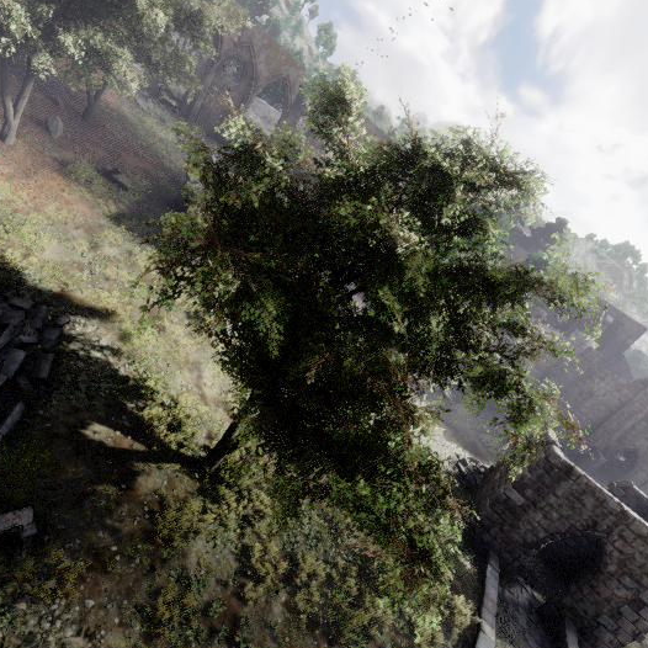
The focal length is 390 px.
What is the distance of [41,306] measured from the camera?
10630 mm

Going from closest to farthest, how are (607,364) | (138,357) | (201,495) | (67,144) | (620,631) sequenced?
(201,495)
(138,357)
(620,631)
(67,144)
(607,364)

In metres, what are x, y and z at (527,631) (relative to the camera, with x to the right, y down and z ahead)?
(7.17, 10.91, 13.71)

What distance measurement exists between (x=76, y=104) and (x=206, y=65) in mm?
15942

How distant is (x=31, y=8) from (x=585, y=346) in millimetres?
36849

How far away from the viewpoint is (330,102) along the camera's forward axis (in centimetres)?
801

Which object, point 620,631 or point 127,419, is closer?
point 127,419

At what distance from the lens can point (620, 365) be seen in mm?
47055

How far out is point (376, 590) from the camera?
10745 millimetres

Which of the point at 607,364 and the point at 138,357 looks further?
the point at 607,364

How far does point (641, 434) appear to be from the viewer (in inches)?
1198

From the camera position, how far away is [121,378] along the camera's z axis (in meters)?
10.9

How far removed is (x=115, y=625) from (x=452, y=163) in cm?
966

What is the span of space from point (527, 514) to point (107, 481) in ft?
48.3

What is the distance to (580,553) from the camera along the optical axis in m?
19.0

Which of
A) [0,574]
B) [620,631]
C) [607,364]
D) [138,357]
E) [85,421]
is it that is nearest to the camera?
[0,574]

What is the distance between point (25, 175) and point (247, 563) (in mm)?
16312

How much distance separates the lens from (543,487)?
1482cm

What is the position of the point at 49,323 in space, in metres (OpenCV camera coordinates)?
(-7.83, 0.00, 10.76)

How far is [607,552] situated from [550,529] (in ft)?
5.78

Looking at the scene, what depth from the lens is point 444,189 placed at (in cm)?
615

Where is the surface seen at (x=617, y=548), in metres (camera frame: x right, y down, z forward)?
(10.15, 7.86, 13.87)

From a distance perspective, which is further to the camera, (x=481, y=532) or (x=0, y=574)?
(x=481, y=532)
